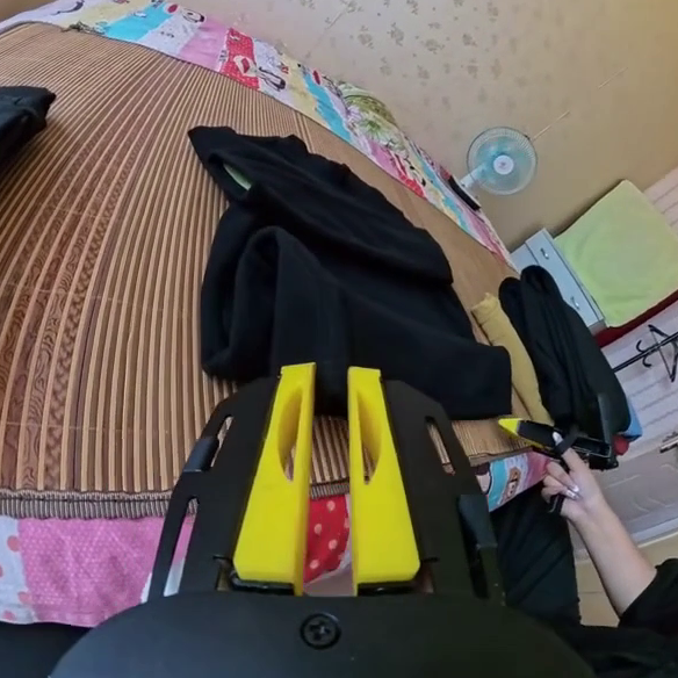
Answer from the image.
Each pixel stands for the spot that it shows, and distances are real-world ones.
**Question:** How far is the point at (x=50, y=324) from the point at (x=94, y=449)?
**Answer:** approximately 11.2 cm

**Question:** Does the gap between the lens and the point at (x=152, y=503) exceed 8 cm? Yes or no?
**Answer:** yes

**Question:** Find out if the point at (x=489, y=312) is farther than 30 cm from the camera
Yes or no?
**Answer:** yes

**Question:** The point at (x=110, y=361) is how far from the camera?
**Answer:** approximately 22.8 cm

